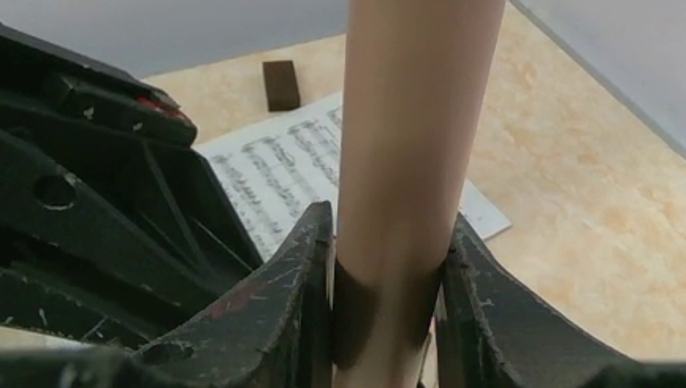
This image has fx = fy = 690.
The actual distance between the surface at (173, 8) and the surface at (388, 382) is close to 0.625 metres.
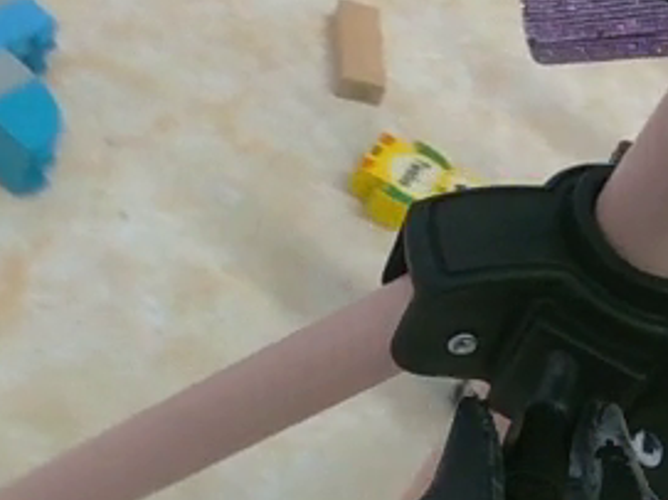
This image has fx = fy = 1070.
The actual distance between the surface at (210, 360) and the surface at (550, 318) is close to 0.329 metres.
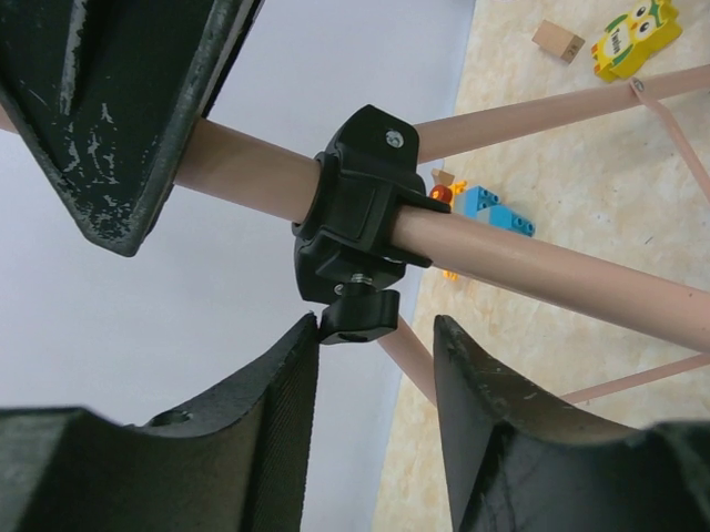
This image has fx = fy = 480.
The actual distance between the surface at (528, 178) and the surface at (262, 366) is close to 0.455 metres.
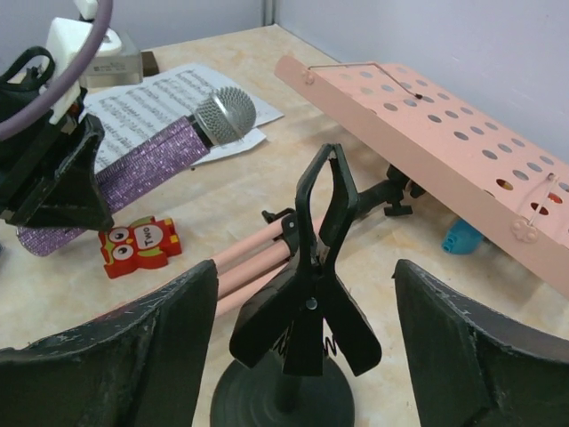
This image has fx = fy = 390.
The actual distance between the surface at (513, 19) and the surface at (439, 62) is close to 0.126 metres.
